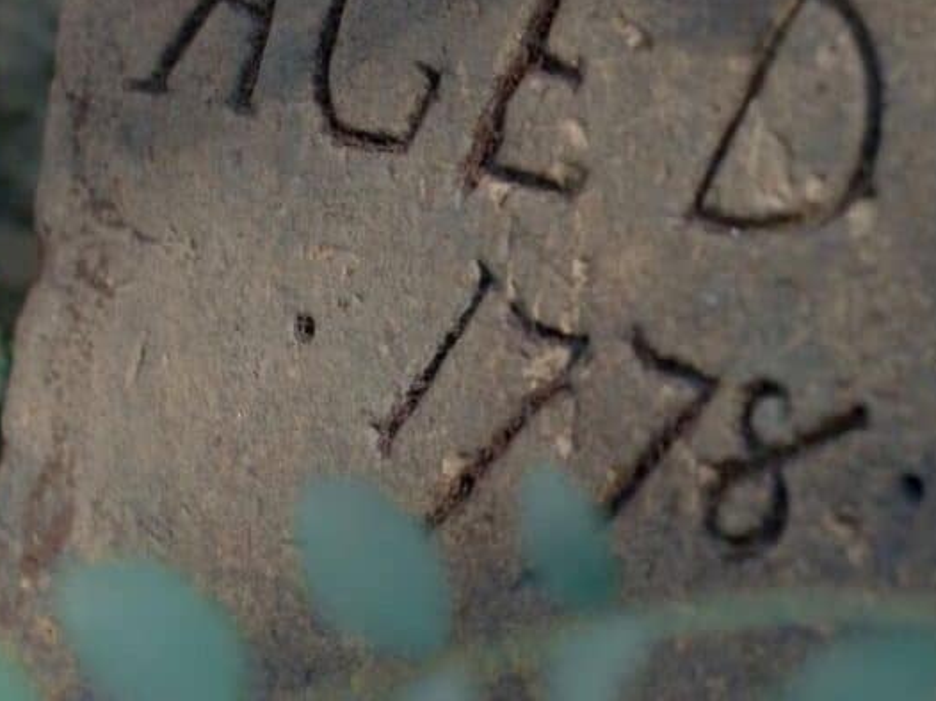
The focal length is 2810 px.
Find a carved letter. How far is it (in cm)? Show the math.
Pixel: (757, 88)
Endpoints: (758, 230), (847, 0)
Apparent size = sqrt((847 - 758)**2 + (230 - 0)**2) = 247 px
Physical size ~ 4.9 cm
Depth = focal length * physical size / apparent size = 2810 * 4.9 / 247 = 55.7 cm
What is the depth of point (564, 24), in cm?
59.1
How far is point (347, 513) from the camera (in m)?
0.459
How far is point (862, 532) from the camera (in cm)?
54.0
